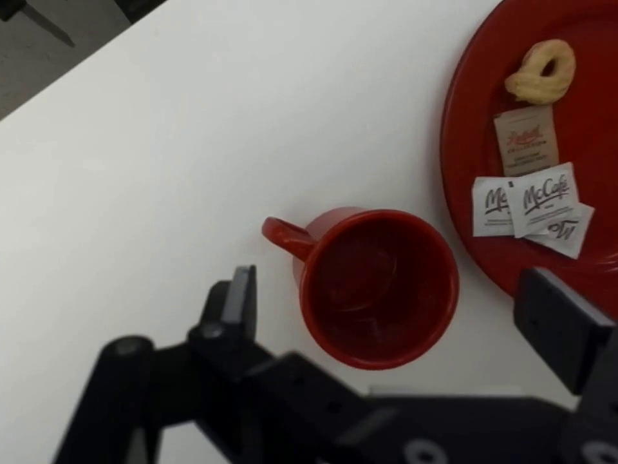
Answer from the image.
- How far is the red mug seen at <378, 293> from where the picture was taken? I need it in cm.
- Its depth is about 35.0 cm.
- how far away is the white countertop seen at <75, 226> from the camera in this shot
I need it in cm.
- The white countertop seen at <75, 226> sits about 31.9 cm away.
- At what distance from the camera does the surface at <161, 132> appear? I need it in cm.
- Estimated at 32.0 cm.
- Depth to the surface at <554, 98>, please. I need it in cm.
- It's about 34.6 cm away.
